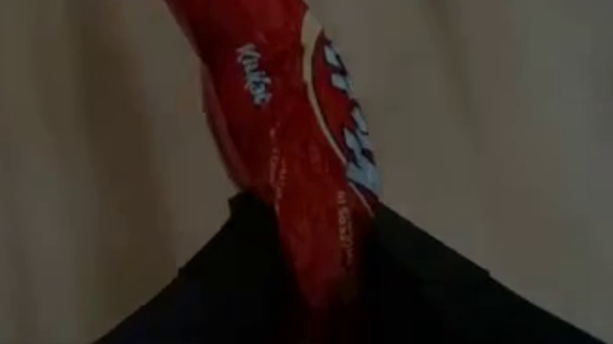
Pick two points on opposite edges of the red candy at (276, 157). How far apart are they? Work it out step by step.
Real size: about 2.3 cm
Endpoints: (228, 173), (366, 130)
Size in pixels = sqrt((366 - 228)^2 + (173 - 130)^2) = 145 px
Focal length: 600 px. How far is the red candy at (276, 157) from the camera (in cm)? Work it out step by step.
Depth = focal length * real size / size in pixels = 600 * 2.3 / 145 = 9.5 cm
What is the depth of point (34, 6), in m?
0.183
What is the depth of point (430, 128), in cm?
21.0
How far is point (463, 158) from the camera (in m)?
0.210
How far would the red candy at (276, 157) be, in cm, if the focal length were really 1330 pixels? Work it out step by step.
Depth = focal length * real size / size in pixels = 1330 * 2.3 / 145 = 21.1 cm
